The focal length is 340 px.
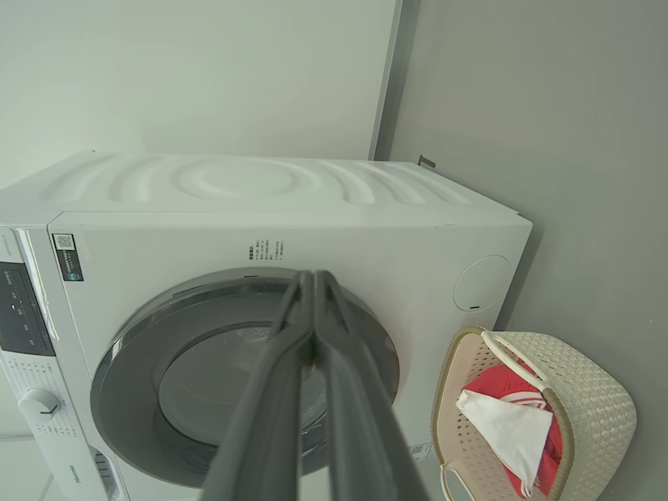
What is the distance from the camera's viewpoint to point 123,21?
62.7 cm

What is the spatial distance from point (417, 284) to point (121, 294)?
1.120ft

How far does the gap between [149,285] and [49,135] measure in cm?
59.7

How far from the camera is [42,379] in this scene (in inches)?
14.71

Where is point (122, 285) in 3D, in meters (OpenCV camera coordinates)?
(-0.216, 0.036, 0.332)

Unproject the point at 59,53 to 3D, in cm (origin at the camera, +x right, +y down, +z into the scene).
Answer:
(-54.1, -39.1, 60.8)

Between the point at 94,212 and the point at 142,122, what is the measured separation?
485 millimetres

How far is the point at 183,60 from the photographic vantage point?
68.5 cm

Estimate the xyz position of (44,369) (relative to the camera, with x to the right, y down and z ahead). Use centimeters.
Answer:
(-34.3, 14.2, 36.8)

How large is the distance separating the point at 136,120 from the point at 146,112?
2.8cm

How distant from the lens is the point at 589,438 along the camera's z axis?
32.6 cm

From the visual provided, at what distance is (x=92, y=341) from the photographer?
14.04 inches

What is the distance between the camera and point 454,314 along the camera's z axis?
18.99 inches

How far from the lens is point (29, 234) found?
0.294m

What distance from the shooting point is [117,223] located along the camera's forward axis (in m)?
0.316

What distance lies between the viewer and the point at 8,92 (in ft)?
2.005
